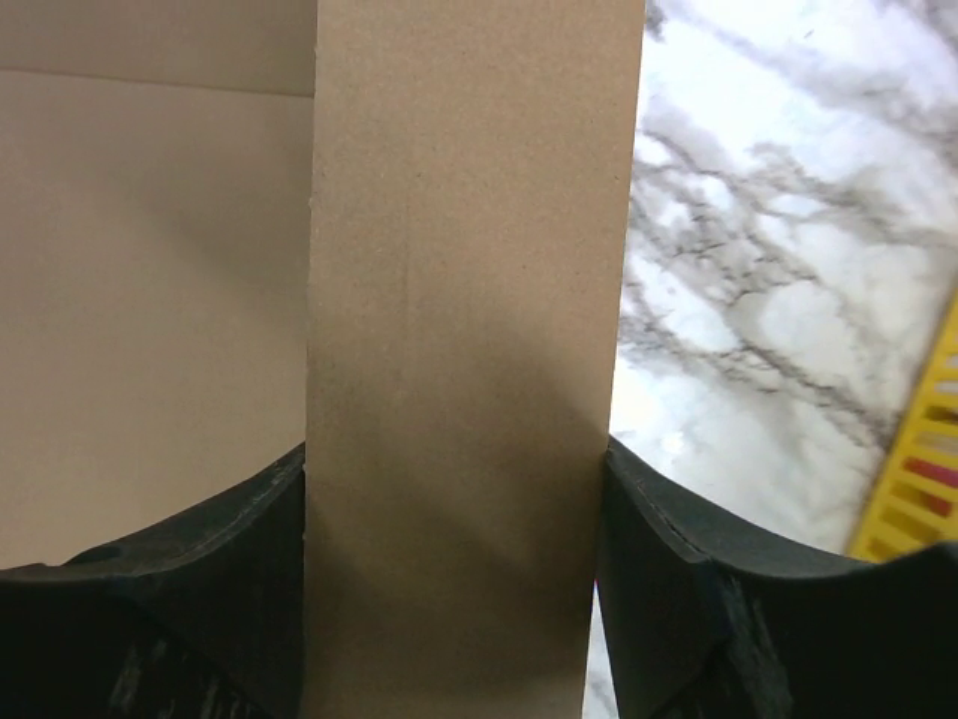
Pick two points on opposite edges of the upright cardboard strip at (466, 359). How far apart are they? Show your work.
Real size ≈ 5.7 cm
Opposite edges: (308, 355), (612, 363)
Apparent size = √((612 − 308)² + (363 − 355)²) = 304 px
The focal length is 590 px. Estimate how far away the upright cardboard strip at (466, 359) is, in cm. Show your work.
Depth = focal length × real size / apparent size = 590 × 5.7 / 304 = 11.1 cm
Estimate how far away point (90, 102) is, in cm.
26.5
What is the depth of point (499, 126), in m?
0.105
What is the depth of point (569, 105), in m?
0.106
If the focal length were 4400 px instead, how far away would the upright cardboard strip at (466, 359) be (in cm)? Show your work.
Depth = focal length × real size / apparent size = 4400 × 5.7 / 304 = 82.5 cm
